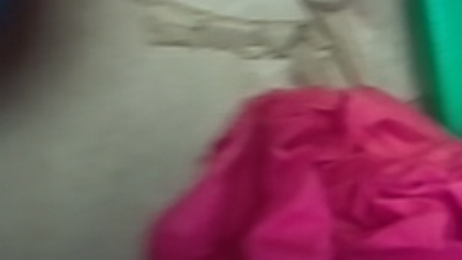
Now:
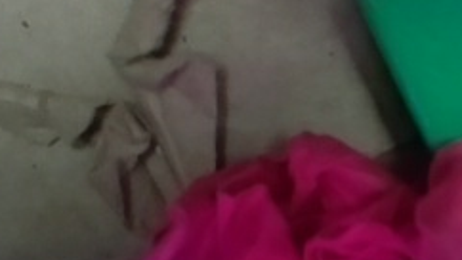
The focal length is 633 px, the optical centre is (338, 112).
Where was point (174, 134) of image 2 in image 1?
[349, 42]
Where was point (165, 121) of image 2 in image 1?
[341, 34]
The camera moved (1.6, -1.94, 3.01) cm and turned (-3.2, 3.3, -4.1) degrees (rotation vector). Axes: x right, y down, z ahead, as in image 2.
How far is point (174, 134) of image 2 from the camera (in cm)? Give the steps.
Same point in image 1: (349, 42)
Lens distortion: small
Without the rotation = (349, 42) rotated by (3.2, -3.3, 4.1) degrees = (319, 6)
Shift in x = 319 - 174 = 145 px
Pixels from centre = 319 - 338 = -19 px
Depth = (focal length * move right - pixels from centre * move ahead) / shift = (633 * 1.6 - (-19) * 3.01) / 145 = (1012.8 - (-57.19)) / 145 = 1069.99 / 145 = 7.4 cm
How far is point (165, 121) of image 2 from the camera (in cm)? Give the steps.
Same point in image 1: (341, 34)
Lens distortion: small
Without the rotation = (341, 34) rotated by (3.2, -3.3, 4.1) degrees = (311, -3)
Shift in x = 311 - 165 = 146 px
Pixels from centre = 311 - 338 = -27 px
Depth = (focal length * move right - pixels from centre * move ahead) / shift = (633 * 1.6 - (-27) * 3.01) / 146 = (1012.8 - (-81.27)) / 146 = 1094.07 / 146 = 7.5 cm
